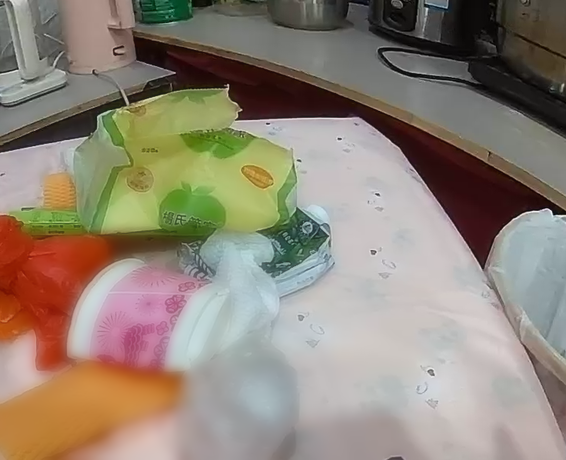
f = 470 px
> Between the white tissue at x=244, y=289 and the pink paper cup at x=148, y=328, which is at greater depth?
The white tissue
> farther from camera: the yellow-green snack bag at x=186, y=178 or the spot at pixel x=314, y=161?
The spot at pixel x=314, y=161
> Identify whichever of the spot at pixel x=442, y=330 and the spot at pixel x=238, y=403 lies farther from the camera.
The spot at pixel x=442, y=330
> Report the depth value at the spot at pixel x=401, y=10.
About 848 mm
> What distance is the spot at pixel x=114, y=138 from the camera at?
About 321 mm
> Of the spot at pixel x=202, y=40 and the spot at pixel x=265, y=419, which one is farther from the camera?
The spot at pixel x=202, y=40
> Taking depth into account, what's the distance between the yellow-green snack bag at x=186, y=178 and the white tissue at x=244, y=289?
About 99 mm
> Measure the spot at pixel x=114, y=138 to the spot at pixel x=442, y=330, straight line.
About 280 mm
